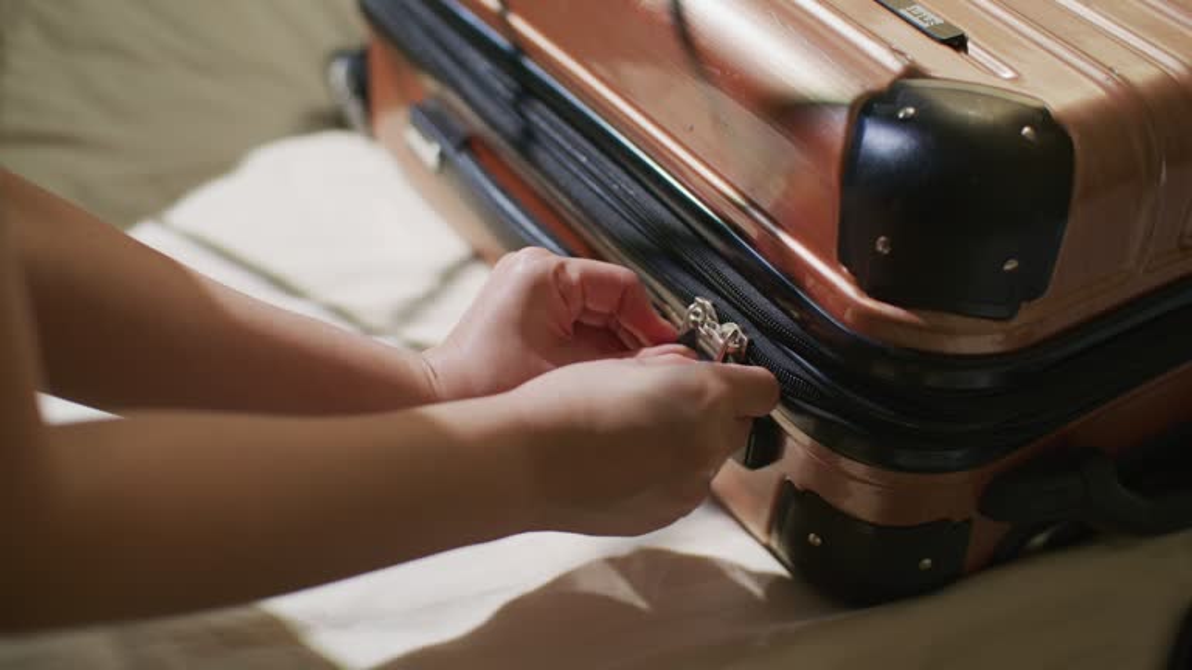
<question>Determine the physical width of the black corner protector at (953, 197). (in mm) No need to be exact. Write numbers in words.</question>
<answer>eighty millimetres</answer>
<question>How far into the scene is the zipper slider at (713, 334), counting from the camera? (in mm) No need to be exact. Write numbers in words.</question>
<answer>six hundred sixty-six millimetres</answer>
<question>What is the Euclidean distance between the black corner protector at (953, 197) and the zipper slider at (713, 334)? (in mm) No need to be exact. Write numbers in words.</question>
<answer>one hundred twenty-eight millimetres</answer>
